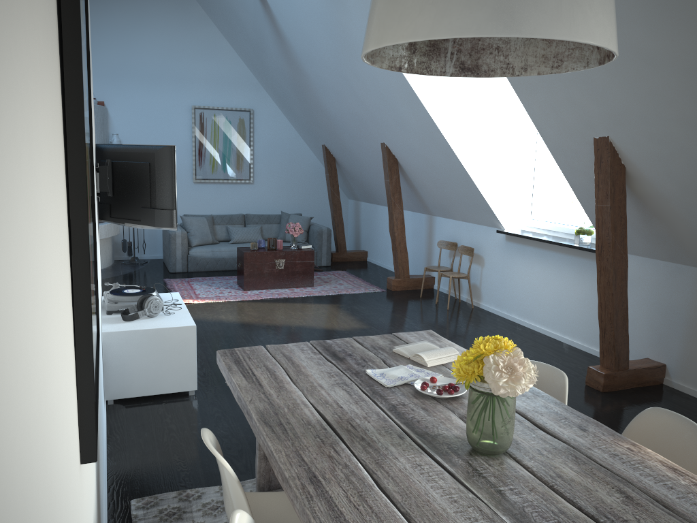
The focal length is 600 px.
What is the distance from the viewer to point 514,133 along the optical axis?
6356 millimetres

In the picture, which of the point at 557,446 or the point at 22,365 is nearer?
the point at 22,365

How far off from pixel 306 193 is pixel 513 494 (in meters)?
9.01

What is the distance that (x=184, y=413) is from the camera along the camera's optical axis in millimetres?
3945

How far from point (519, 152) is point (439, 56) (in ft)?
15.4

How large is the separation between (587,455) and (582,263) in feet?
12.8

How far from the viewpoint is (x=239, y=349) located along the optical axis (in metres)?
2.79

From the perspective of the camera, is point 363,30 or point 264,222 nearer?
point 363,30

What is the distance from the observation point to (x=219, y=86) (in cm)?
956

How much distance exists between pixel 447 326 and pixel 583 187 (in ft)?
6.71

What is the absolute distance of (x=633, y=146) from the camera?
4010 mm

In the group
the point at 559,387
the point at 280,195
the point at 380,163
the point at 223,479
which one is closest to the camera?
the point at 223,479

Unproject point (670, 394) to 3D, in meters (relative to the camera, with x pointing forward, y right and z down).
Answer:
(4.49, 2.40, 0.99)

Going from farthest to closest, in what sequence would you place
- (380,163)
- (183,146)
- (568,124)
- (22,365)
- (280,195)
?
(280,195) → (183,146) → (380,163) → (568,124) → (22,365)

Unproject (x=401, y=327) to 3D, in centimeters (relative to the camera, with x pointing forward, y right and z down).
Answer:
(610, 54, 66)

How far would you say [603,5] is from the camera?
1.45 metres

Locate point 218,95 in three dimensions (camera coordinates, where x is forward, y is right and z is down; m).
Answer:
(9.58, -2.06, -2.63)

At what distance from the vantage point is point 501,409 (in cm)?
180

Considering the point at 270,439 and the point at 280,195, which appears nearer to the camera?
the point at 270,439

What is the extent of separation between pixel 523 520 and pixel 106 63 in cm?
914

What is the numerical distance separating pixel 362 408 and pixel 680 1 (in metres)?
2.56

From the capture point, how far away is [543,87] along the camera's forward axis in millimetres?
4295

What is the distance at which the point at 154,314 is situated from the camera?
4.29 metres
